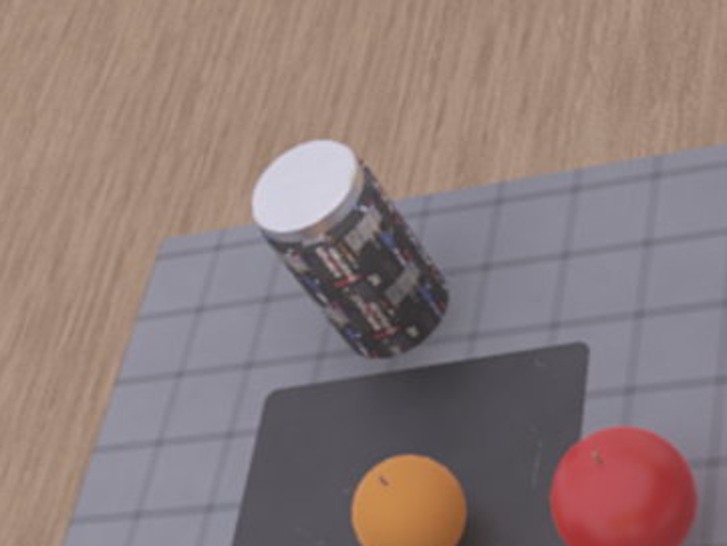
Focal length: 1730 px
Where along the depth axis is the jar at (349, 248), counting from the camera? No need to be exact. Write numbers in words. one hundred eleven centimetres
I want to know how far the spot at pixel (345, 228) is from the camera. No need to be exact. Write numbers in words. one hundred ten centimetres
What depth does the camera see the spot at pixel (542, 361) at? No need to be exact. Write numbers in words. one hundred thirteen centimetres
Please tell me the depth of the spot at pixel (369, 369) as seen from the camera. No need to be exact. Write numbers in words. one hundred nineteen centimetres
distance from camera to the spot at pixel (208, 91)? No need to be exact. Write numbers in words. two hundred sixty-seven centimetres
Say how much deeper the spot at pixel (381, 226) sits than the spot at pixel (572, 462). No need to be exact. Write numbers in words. fifteen centimetres
